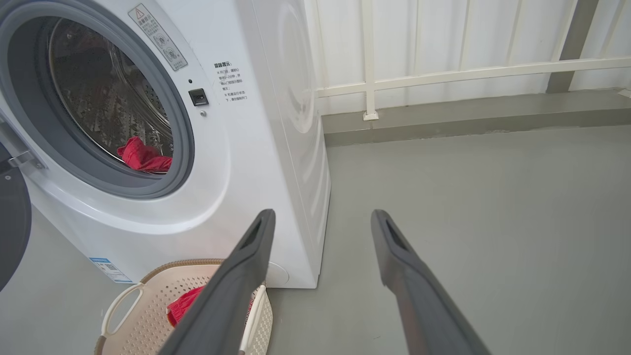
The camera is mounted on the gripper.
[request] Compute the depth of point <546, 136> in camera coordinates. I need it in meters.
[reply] 0.912
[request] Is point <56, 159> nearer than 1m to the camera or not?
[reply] Yes
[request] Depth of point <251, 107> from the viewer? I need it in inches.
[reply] 12.0
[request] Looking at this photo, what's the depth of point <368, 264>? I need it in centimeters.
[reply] 60.4
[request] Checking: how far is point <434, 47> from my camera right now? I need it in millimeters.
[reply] 1033
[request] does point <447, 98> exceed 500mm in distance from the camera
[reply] Yes
